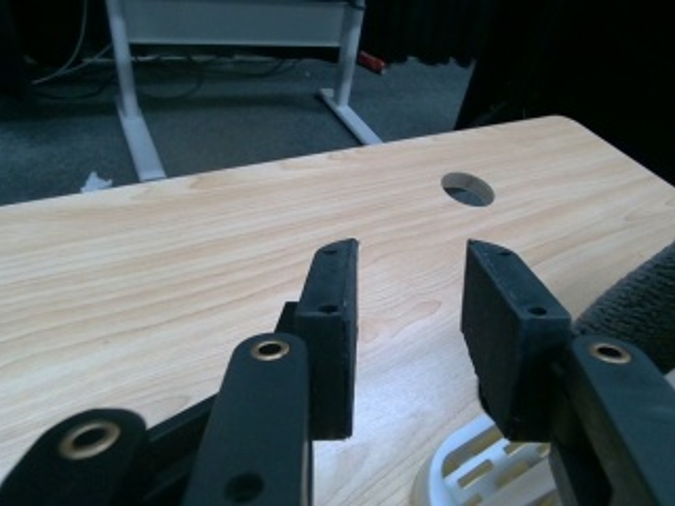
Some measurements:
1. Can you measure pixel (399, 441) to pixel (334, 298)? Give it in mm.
177
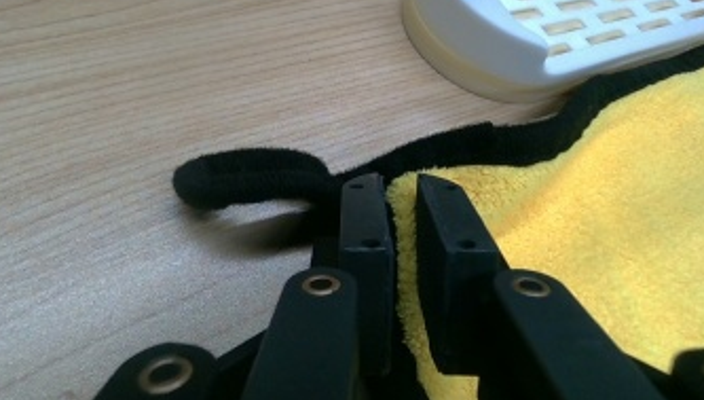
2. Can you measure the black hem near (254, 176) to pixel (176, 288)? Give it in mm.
30
